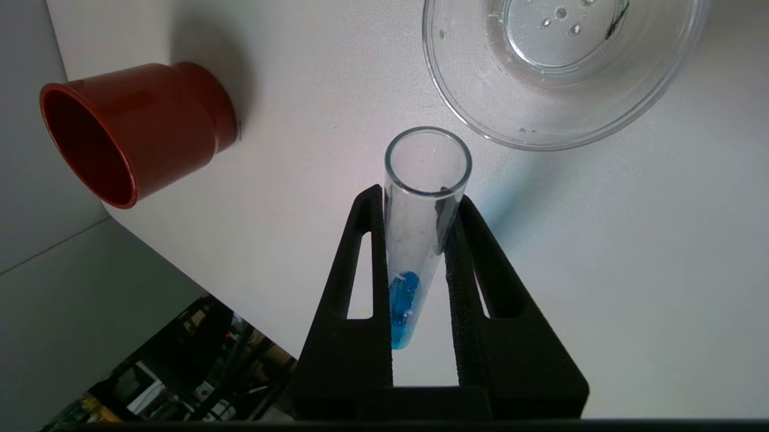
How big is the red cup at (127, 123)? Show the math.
Real span ≈ 11.4 cm
Endpoints: (65, 159), (213, 75)
Span in pixels = √((213 − 65)² + (159 − 75)²) = 170 px
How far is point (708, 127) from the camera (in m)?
0.16
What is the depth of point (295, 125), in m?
0.27
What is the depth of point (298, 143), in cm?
27.7
